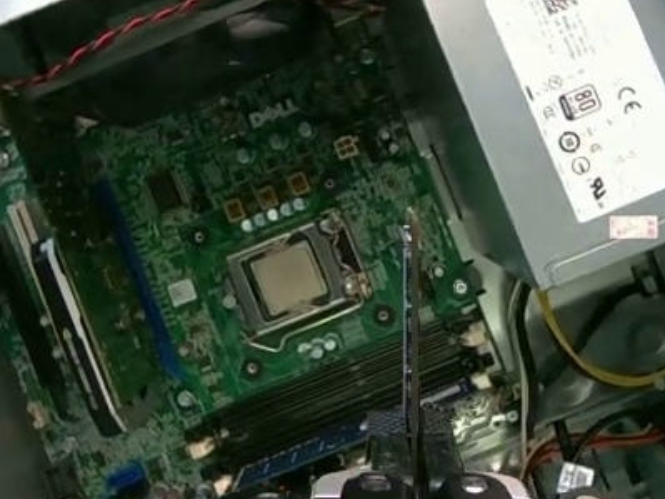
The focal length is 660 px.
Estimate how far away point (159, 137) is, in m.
0.35
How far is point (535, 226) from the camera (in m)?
0.21
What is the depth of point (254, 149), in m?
0.35
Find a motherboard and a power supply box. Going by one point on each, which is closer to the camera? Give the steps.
Motherboard: pixel (190, 272), depth ≈ 35.1 cm
Power supply box: pixel (590, 134), depth ≈ 20.9 cm
Comparison: 20.9 < 35.1
Answer: power supply box
